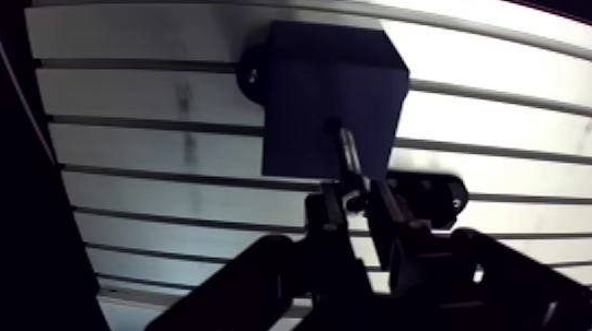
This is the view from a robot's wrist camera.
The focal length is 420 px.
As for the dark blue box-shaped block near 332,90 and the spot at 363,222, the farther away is the spot at 363,222.
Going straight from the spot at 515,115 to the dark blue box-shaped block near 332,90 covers 182 mm.
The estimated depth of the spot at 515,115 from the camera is 304 mm.
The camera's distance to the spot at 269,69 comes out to 208 mm.
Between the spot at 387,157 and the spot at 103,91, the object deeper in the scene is the spot at 103,91.
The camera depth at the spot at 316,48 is 224 mm.
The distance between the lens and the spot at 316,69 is 208 mm.
